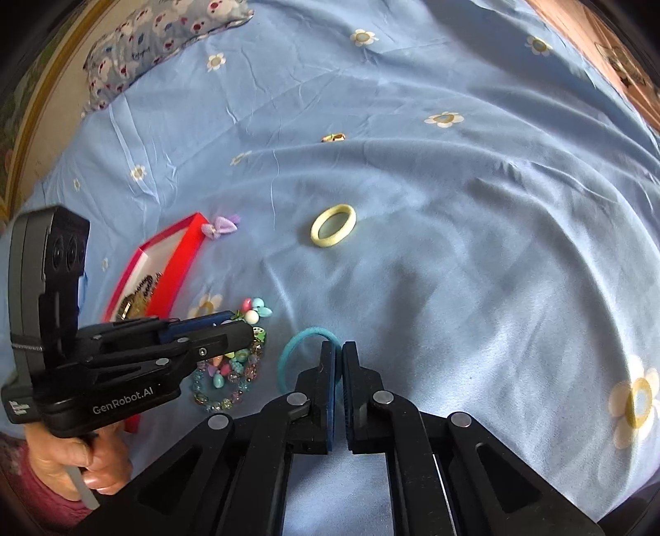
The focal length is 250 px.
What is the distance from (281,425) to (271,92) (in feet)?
1.731

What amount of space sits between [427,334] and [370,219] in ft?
0.325

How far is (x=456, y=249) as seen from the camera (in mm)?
136

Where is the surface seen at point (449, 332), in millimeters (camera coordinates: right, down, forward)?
(54, 23, 109)

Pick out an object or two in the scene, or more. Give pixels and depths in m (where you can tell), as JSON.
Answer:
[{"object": "red tray", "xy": [172, 264], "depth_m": 0.250}, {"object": "flowered pillow", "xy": [165, 37]}, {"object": "beaded bracelet", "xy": [231, 370]}, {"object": "blue hair tie", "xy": [295, 350]}, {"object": "yellow hair tie", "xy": [333, 226]}, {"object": "purple bow clip", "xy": [220, 226], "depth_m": 0.247}]

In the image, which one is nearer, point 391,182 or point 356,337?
point 356,337

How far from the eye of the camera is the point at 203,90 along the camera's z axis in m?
0.384

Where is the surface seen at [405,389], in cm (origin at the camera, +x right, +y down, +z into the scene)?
(3.1, 4.7, 10.2)

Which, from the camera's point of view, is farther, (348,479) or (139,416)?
(139,416)

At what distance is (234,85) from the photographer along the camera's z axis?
38.2 centimetres

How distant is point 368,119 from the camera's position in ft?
0.942

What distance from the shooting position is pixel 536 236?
113 mm

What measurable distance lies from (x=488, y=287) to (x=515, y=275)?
0.018 m

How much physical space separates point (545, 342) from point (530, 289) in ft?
0.095

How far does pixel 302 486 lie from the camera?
89 millimetres

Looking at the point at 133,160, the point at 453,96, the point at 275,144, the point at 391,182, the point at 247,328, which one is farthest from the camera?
the point at 133,160

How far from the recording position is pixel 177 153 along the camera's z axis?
1.464 feet

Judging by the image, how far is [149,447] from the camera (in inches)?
5.34
